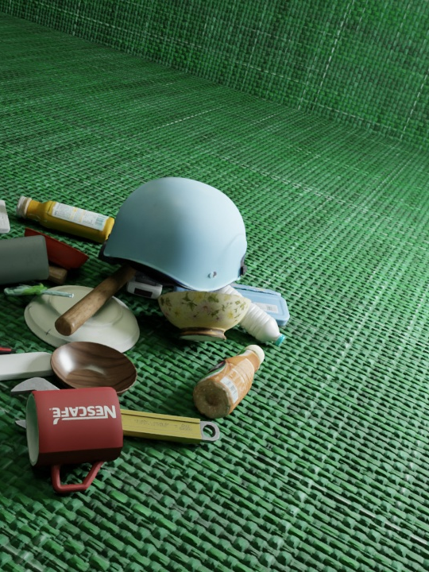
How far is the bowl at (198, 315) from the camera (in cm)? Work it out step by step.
Opposite edges: (157, 300), (250, 306)
True span ≈ 14.4 cm
Span in pixels = √((250 − 157)² + (306 − 300)²) = 93 px
Focal length ≈ 730 px
Distance = focal length × true span ÷ span in pixels = 730 × 14.4 ÷ 93 = 113.0 cm
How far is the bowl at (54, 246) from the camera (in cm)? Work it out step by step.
Opposite edges: (24, 232), (86, 261)
True span ≈ 11.8 cm
Span in pixels = √((86 − 24)² + (261 − 232)²) = 68 px
Distance = focal length × true span ÷ span in pixels = 730 × 11.8 ÷ 68 = 126.7 cm
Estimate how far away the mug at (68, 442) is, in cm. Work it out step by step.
Opposite edges: (74, 388), (74, 492)
True span ≈ 11.9 cm
Span in pixels = 492 − 388 = 104 px
Distance = focal length × true span ÷ span in pixels = 730 × 11.9 ÷ 104 = 83.5 cm
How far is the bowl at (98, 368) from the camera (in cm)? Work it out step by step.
Opposite edges: (50, 360), (137, 373)
True span ≈ 11.9 cm
Span in pixels = √((137 − 50)² + (373 − 360)²) = 88 px
Distance = focal length × true span ÷ span in pixels = 730 × 11.9 ÷ 88 = 98.7 cm
